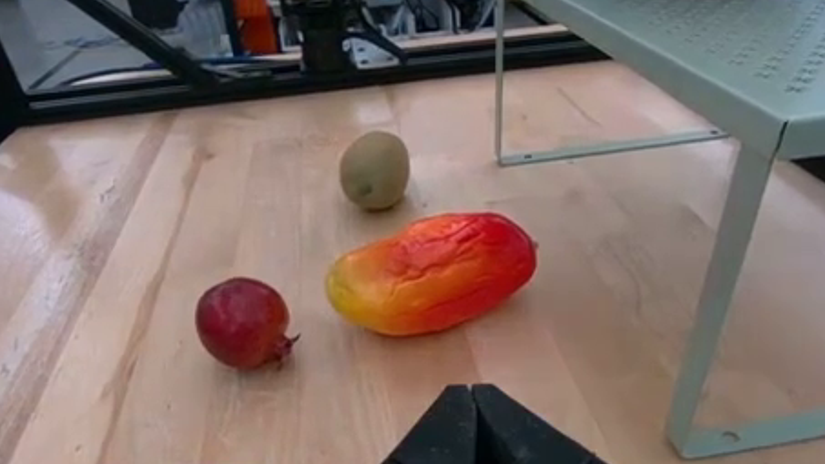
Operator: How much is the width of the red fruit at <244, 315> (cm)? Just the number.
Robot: 4.7
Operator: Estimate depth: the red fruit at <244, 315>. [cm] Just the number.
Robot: 30.4
